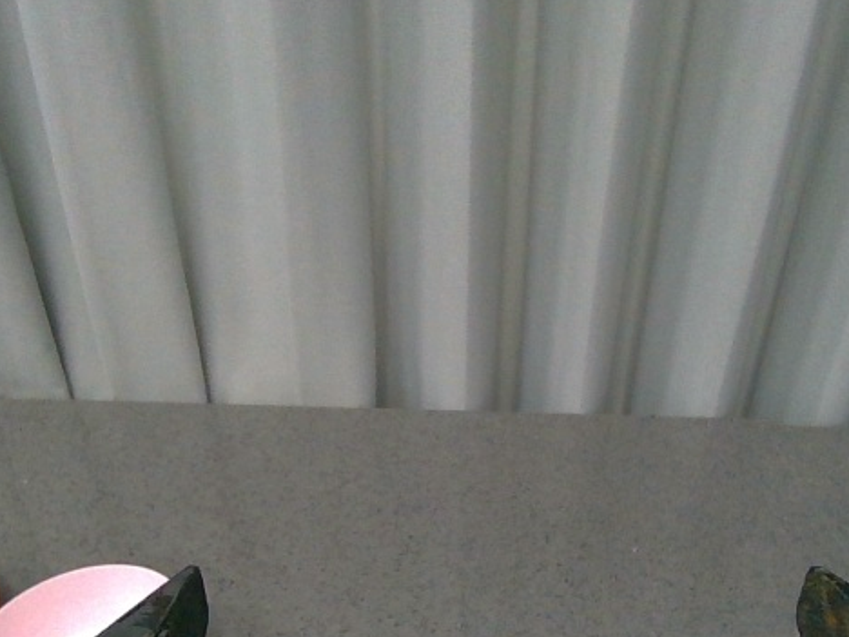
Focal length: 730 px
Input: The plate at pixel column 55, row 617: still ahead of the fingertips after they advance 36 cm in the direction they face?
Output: No
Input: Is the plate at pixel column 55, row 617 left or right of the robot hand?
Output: left
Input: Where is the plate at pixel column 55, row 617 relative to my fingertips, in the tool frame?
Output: Left 24.2 cm, down 25.9 cm, forward 24.9 cm
